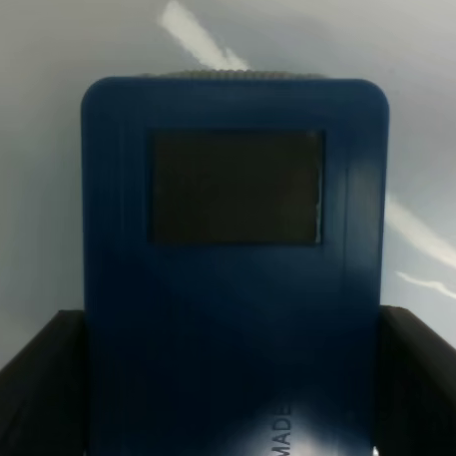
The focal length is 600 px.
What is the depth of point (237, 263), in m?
0.107
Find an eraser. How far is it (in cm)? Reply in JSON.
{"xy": [236, 228], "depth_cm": 10.6}
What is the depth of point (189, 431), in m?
0.110
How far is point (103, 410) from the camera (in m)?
0.110
